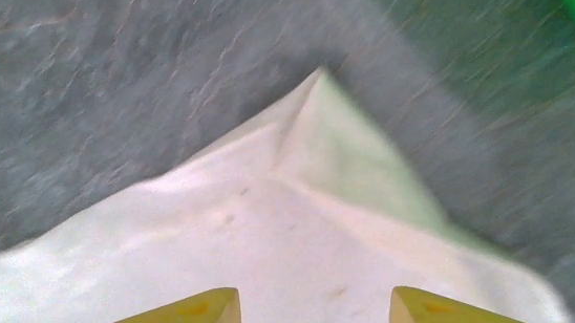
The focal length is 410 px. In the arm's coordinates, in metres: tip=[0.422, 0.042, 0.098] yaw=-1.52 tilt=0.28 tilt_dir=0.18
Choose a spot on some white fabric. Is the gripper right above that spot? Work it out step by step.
White fabric: at (301, 212)
Spot straight below the gripper: (322, 202)
Error right in the picture ≈ -0.008 m
Error up in the picture ≈ -0.004 m
Picture right, in the arm's axes = (cos(yaw), sin(yaw)) = (cos(-1.52), sin(-1.52)) = (0.051, -0.999)
Picture up, in the arm's axes = (-sin(yaw), cos(yaw)) = (0.999, 0.051)
Move = error right × picture right + error up × picture up = -0.008 × (0.051, -0.999) + (-0.004) × (0.999, 0.051) = (-0.004, 0.008) m
Goal = tip + move = (0.422, 0.042) + (-0.004, 0.008) = (0.418, 0.050) m
Distance to move = √((-0.004)² + 0.008²) = 0.009 m
Lined up (within 0.02 m)? 0.009 < 0.02, so yes
